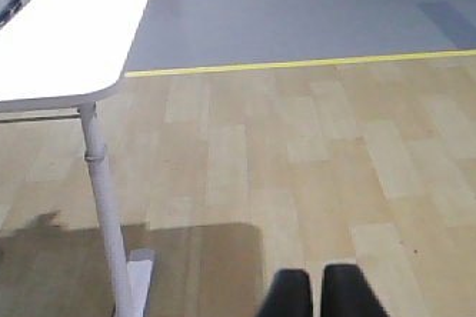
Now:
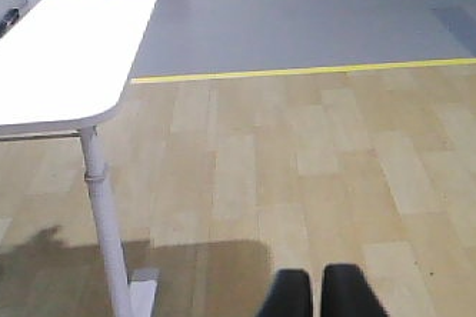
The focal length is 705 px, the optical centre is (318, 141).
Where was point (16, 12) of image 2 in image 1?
[18, 0]
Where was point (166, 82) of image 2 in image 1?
[159, 75]
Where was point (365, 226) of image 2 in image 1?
[352, 209]
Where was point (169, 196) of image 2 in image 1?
[163, 182]
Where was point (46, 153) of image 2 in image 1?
[43, 143]
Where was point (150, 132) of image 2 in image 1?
[144, 122]
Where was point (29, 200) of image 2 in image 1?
[27, 187]
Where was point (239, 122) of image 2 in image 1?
[231, 112]
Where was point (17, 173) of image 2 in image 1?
[15, 162]
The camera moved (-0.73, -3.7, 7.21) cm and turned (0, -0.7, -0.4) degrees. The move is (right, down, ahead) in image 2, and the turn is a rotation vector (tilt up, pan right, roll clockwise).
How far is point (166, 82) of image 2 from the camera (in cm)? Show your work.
Match in image 1: (159, 75)
Lens distortion: small
Corrected for the turn = (159, 75) rotated by (0, 0.7, 0.4) degrees = (168, 74)
Parallax in y = 74 - 82 = -8 px, too small to triangulate
Depth by eye ≈ 272.2 cm
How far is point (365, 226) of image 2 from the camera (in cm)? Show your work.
Match in image 1: (352, 209)
Lens distortion: small
Corrected for the turn = (352, 209) rotated by (0, 0.7, 0.4) degrees = (360, 209)
Parallax in y = 209 - 226 = -17 px
Pixels from centre = 209 - 141 = 68 px
Depth = (focal length × move down - pixels from centre × move ahead) / parallax = (705 × (-3.7) - 68 × 7.21) / (-17) = (-2608.5 - 490.28) / (-17) = -3098.78 / (-17) = 182.3 cm
